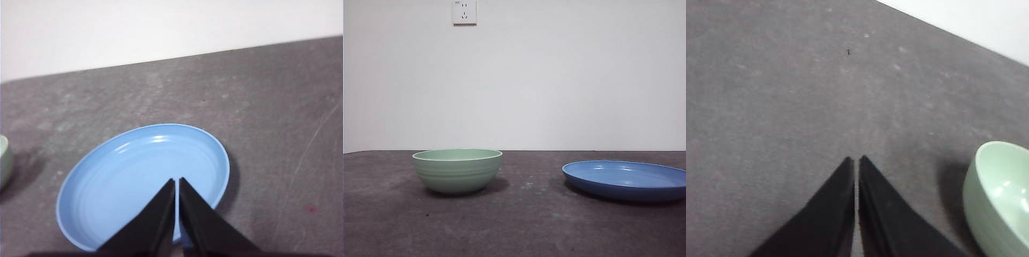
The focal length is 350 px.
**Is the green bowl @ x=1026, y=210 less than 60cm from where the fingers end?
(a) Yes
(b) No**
a

